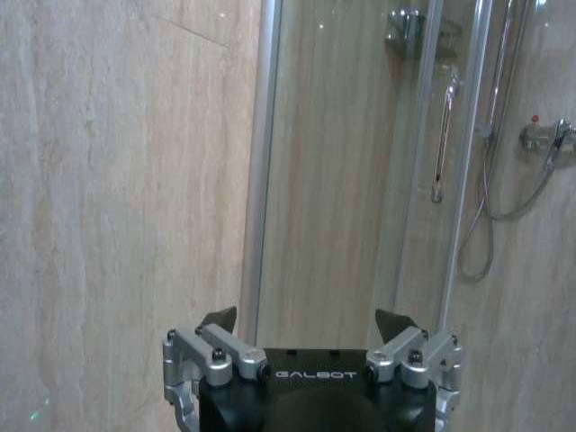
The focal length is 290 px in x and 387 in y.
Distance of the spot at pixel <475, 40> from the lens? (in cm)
It's 46.7 cm away.
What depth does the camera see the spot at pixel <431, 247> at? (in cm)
Approximately 50.4 cm.
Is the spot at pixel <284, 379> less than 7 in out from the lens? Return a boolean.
true
